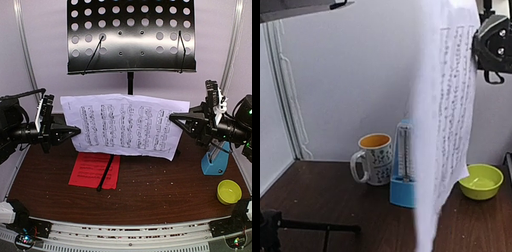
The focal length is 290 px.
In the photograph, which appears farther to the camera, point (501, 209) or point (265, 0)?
point (501, 209)

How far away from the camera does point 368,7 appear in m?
0.781

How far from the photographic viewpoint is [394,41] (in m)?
0.799

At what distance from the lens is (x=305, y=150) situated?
3.378ft

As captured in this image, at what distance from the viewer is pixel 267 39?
34.55 inches

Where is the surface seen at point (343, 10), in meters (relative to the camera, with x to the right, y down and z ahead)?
(-0.130, -0.341, 0.804)

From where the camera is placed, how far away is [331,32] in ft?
2.760

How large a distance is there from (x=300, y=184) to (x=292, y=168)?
0.117 metres

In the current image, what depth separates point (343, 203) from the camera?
2.348 feet

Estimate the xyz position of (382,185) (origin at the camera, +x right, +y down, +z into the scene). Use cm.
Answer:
(-1.0, 16.2, 77.0)

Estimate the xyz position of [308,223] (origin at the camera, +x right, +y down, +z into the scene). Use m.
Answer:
(-0.121, 0.146, 0.413)

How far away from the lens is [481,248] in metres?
0.514

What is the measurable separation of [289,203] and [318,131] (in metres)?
0.319

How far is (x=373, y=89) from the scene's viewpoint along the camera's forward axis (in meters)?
0.875

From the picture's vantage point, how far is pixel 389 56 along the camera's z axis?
2.693 ft

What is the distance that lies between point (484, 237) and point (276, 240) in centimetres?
42.1

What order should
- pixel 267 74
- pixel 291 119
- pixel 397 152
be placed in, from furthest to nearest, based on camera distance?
1. pixel 291 119
2. pixel 267 74
3. pixel 397 152

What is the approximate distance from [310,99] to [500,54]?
0.754 m

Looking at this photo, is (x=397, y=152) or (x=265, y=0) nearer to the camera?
(x=265, y=0)

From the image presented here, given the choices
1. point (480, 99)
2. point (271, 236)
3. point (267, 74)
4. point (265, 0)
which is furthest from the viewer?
point (267, 74)

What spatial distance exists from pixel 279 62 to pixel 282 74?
1.68 inches

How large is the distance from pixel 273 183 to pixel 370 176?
33.6 cm

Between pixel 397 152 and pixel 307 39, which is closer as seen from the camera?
pixel 397 152
